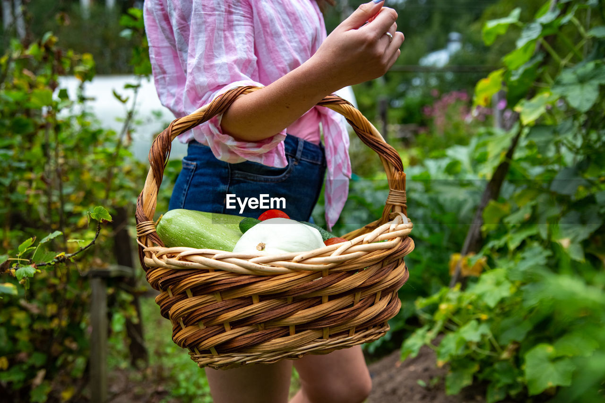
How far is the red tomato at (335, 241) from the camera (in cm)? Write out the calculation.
Edge pixels: (324, 244), (346, 239)
Actual size ≈ 4.5 cm
Apparent size = √((346 − 324)² + (244 − 239)²) = 23 px
Focal length ≈ 450 px
Depth = focal length × actual size ÷ apparent size = 450 × 4.5 ÷ 23 = 88.0 cm
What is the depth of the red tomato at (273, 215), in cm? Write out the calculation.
Edge pixels: (258, 218), (289, 216)
Actual size ≈ 6.2 cm
Apparent size = √((289 − 258)² + (218 − 216)²) = 31 px
Depth = focal length × actual size ÷ apparent size = 450 × 6.2 ÷ 31 = 90.0 cm
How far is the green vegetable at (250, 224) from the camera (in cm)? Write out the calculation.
Edge pixels: (241, 233), (260, 220)
Actual size ≈ 4.5 cm
Apparent size = √((260 − 241)² + (233 − 220)²) = 23 px
Depth = focal length × actual size ÷ apparent size = 450 × 4.5 ÷ 23 = 88.0 cm
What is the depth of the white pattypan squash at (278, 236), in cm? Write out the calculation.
Edge pixels: (233, 249), (325, 246)
Actual size ≈ 16.5 cm
Apparent size = √((325 − 233)² + (249 − 246)²) = 92 px
Depth = focal length × actual size ÷ apparent size = 450 × 16.5 ÷ 92 = 80.7 cm
